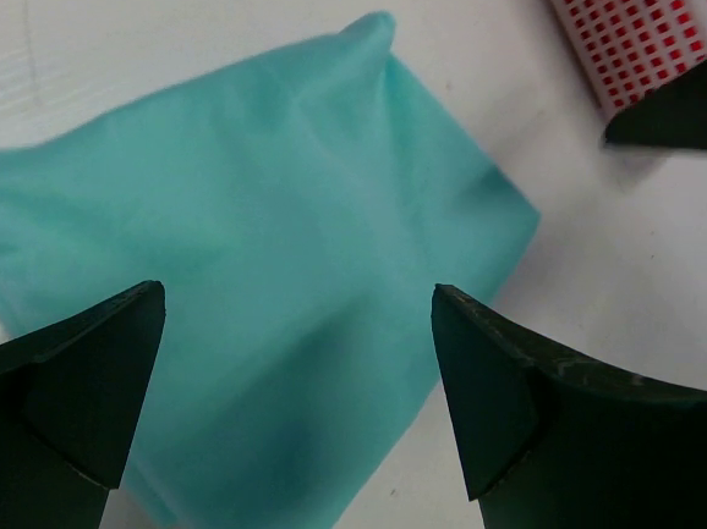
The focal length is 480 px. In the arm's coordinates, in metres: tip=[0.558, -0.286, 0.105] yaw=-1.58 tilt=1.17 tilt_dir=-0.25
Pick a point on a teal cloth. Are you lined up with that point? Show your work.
Teal cloth: at (236, 224)
Where the gripper would land if it went straight down: (214, 311)
Error right in the image ~ 0.009 m
Error up in the image ~ 0.041 m
Image right, in the arm's axes = (cos(yaw), sin(yaw)) = (cos(-1.58), sin(-1.58)) = (-0.009, -1.000)
Image up, in the arm's axes = (-sin(yaw), cos(yaw)) = (1.000, -0.009)
Move = error right * image right + error up * image up = 0.009 * (-0.009, -1.000) + 0.041 * (1.000, -0.009) = (0.041, -0.009) m
Goal = tip + move = (0.558, -0.286) + (0.041, -0.009) = (0.599, -0.295) m
Length of the move = sqrt(0.041**2 + (-0.009)**2) = 0.042 m
Lined up (within 0.02 m)? 0.042 >= 0.02, so no
